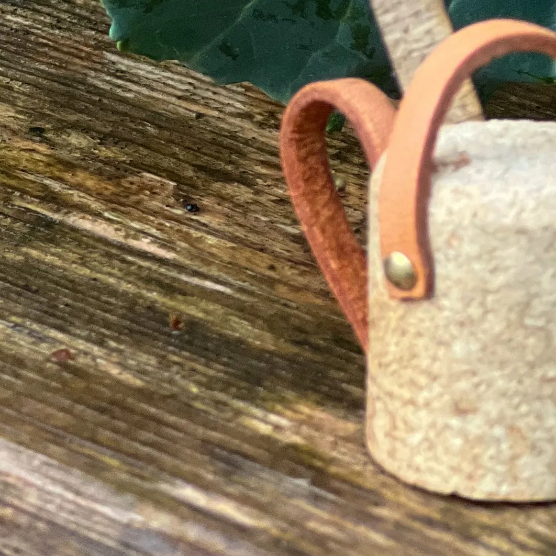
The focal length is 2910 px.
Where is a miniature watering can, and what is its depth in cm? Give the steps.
Pixel: (491, 273)
Endpoints: (433, 50), (549, 497)
Span in pixels = sqrt((549 - 433)^2 + (497 - 50)^2) = 462 px
True span: about 3.9 cm
Distance = focal length * true span / span in pixels = 2910 * 3.9 / 462 = 24.6 cm
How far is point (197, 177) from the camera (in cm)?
31.3
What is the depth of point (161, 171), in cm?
31.4
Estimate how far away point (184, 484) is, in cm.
25.4
